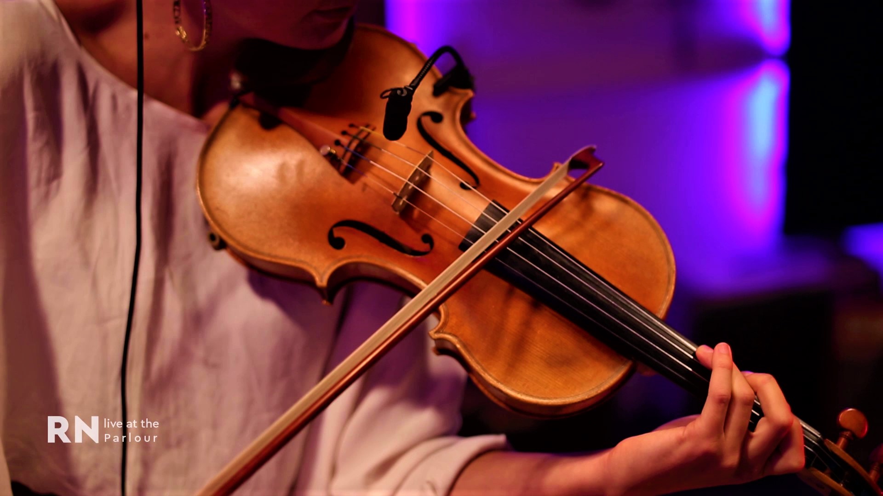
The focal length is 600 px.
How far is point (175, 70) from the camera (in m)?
0.469
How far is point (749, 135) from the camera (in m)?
0.569
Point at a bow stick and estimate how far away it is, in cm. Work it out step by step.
Location: (398, 326)
Endpoints: (197, 493), (593, 150)
Apparent size = sqrt((593 - 197)^2 + (493 - 150)^2) = 524 px
Actual size ≈ 29.9 cm
Distance from the camera = focal length * actual size / apparent size = 600 * 29.9 / 524 = 34.2 cm
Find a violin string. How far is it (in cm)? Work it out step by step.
Location: (563, 284)
Endpoints: (343, 146), (828, 464)
Apparent size = sqrt((828 - 343)^2 + (464 - 146)^2) = 580 px
Actual size ≈ 34.3 cm
Distance from the camera = focal length * actual size / apparent size = 600 * 34.3 / 580 = 35.5 cm
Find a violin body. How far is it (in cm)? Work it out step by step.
Location: (423, 224)
Endpoints: (225, 118), (631, 362)
Apparent size = sqrt((631 - 225)^2 + (362 - 118)^2) = 474 px
Actual size ≈ 32.9 cm
Distance from the camera = focal length * actual size / apparent size = 600 * 32.9 / 474 = 41.6 cm
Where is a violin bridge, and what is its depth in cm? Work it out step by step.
Location: (412, 183)
Endpoints: (395, 211), (432, 151)
Apparent size = sqrt((432 - 395)^2 + (211 - 151)^2) = 70 px
Actual size ≈ 4.9 cm
Distance from the camera = focal length * actual size / apparent size = 600 * 4.9 / 70 = 42.0 cm
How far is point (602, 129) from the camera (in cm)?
57.4
